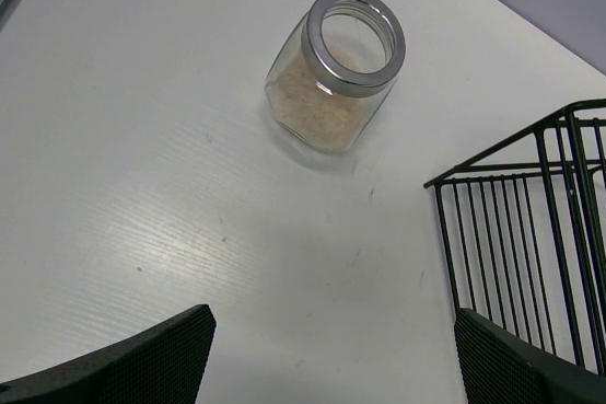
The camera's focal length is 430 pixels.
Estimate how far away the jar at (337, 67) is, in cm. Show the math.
Real span ≈ 7.5 cm
Edges: (289, 36), (384, 99)
Span in the image = √((384 − 289)² + (99 − 36)²) = 114 px
Depth = focal length × real span / span in the image = 430 × 7.5 / 114 = 28.3 cm
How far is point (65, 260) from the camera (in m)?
0.295
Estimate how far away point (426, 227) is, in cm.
39.0
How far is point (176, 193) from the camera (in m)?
0.323
